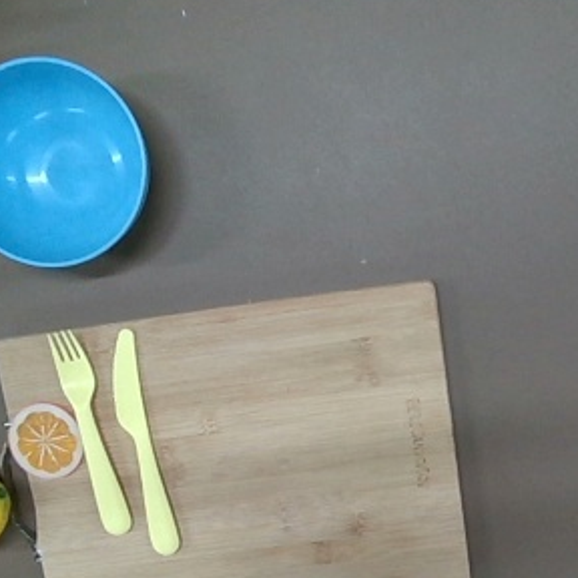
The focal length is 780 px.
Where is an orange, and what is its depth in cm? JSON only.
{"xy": [45, 442], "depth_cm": 58.1}
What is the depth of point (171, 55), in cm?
54.9
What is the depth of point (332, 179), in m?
0.561
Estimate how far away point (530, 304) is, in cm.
57.4
